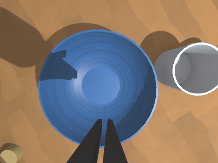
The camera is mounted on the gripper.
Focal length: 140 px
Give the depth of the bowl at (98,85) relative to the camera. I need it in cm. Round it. 29
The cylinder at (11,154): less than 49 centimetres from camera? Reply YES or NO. YES
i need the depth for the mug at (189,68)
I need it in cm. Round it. 28
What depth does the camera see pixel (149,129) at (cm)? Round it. 30
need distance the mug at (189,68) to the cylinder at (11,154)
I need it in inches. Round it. 16
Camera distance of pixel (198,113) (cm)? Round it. 30
